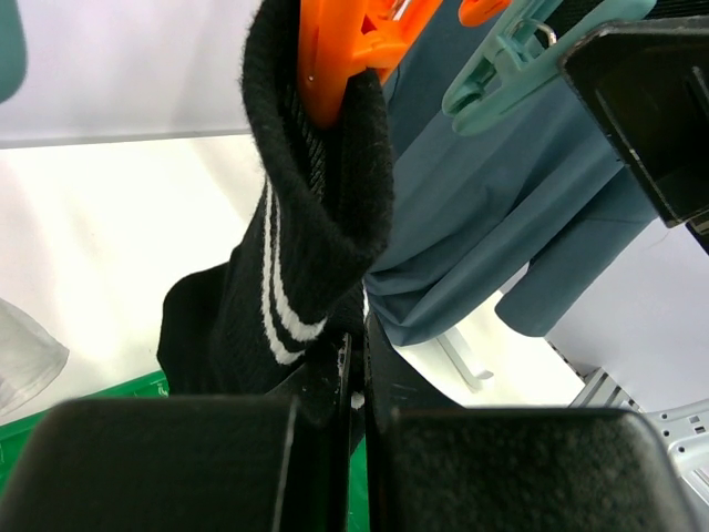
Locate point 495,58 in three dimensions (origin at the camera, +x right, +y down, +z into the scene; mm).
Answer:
(39, -61, 125)

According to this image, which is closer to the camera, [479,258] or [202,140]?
[479,258]

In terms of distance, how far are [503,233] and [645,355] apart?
44.7 centimetres

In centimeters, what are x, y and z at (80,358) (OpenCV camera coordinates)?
(-28.3, 9.1, 43.3)

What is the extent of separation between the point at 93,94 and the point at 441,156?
498 mm

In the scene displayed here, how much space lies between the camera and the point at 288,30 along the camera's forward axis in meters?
0.081

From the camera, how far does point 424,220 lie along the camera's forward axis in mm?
536

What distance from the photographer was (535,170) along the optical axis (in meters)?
0.459

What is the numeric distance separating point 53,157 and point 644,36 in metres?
0.682

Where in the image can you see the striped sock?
(321, 222)

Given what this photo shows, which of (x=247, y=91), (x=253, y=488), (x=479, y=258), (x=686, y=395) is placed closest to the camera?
(x=253, y=488)

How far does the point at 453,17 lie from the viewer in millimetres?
427

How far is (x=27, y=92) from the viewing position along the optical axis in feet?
1.815

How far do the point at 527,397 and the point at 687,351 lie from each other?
27.4 centimetres

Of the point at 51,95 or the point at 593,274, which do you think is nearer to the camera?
the point at 593,274

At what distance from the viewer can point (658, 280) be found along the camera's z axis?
0.685 m

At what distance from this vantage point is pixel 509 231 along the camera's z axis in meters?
0.488

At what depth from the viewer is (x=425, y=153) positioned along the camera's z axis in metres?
0.491

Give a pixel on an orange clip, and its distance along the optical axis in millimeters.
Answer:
(343,55), 80 millimeters
